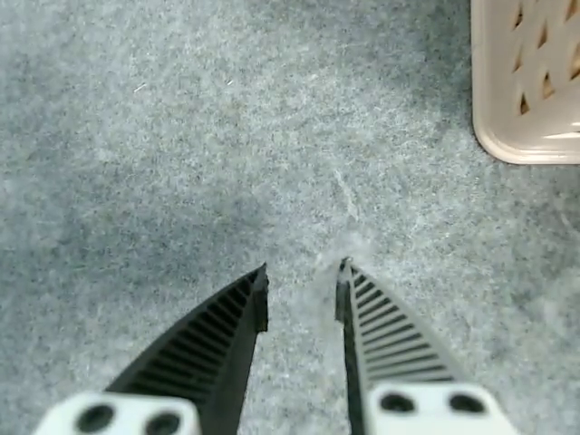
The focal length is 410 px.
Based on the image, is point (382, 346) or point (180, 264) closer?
point (382, 346)

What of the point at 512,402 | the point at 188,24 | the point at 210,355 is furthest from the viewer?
the point at 188,24

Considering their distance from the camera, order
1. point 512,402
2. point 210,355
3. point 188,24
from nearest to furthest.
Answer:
point 210,355 → point 512,402 → point 188,24

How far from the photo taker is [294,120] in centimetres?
17.7

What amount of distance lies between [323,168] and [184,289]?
0.078m

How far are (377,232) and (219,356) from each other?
0.098 meters

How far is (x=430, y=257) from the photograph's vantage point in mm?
166

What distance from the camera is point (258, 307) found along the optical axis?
0.392 ft

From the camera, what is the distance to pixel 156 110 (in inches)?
7.22

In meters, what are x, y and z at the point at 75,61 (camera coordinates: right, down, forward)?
(-0.098, -0.072, 0.189)

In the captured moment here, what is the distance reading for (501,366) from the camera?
0.524 feet

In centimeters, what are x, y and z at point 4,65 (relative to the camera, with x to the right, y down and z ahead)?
(-13.4, -7.2, 19.2)

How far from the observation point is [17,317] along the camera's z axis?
17.9 centimetres

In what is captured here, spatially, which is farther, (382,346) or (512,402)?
(512,402)

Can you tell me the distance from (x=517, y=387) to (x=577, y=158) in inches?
3.67

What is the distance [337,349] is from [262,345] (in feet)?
0.101

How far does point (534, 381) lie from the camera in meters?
0.158

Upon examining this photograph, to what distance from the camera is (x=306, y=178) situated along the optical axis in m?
0.174

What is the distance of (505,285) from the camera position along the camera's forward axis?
16.2cm

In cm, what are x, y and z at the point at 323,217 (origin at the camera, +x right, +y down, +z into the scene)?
(1.4, 0.0, 17.2)

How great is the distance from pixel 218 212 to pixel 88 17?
112 millimetres
